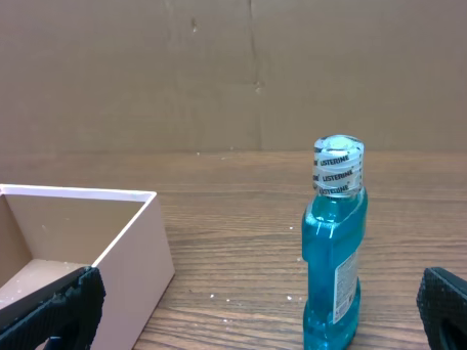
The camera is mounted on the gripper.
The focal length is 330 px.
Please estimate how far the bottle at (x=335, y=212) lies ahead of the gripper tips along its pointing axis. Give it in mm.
Close to 105 millimeters.
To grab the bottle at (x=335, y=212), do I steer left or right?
Right!
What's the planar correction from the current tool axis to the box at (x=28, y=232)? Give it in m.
It's 0.261 meters left and 0.155 meters down.
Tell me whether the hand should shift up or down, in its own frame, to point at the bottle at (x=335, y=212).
Move down.
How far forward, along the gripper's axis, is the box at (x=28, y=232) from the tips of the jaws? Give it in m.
About 0.235 meters.
